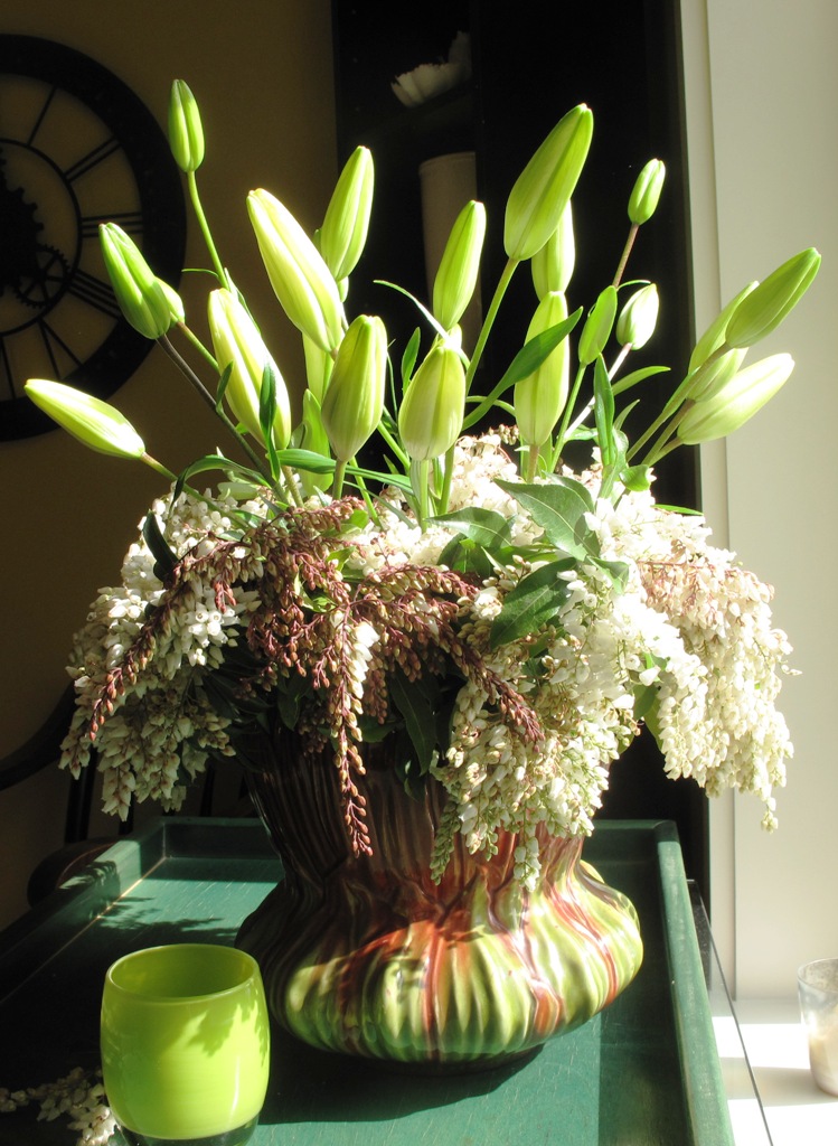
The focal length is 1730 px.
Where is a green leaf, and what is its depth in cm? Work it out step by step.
Location: (526, 363)
Edges: (463, 429), (580, 307)
Apparent size = √((580 − 463)² + (429 − 307)²) = 169 px
Real size ≈ 8.7 cm
Depth = focal length × real size ÷ apparent size = 1730 × 8.7 ÷ 169 = 89.1 cm
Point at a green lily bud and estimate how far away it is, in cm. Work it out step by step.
Location: (297, 272)
Edges: (256, 191), (335, 348)
Apparent size = √((335 − 256)² + (348 − 191)²) = 176 px
Real size ≈ 9.1 cm
Depth = focal length × real size ÷ apparent size = 1730 × 9.1 ÷ 176 = 89.4 cm
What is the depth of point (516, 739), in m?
0.860
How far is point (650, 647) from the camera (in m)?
0.850
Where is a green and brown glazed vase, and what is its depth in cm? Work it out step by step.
Location: (423, 928)
Edges: (285, 876), (612, 997)
Apparent size = √((612 − 285)² + (997 − 876)²) = 349 px
Real size ≈ 19.5 cm
Depth = focal length × real size ÷ apparent size = 1730 × 19.5 ÷ 349 = 96.7 cm
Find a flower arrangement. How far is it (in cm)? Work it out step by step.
Location: (433, 534)
Edges: (33, 396), (765, 591)
Apparent size = √((765 − 33)² + (591 − 396)²) = 758 px
Real size ≈ 39.9 cm
Depth = focal length × real size ÷ apparent size = 1730 × 39.9 ÷ 758 = 91.1 cm
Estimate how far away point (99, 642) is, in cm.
91.8
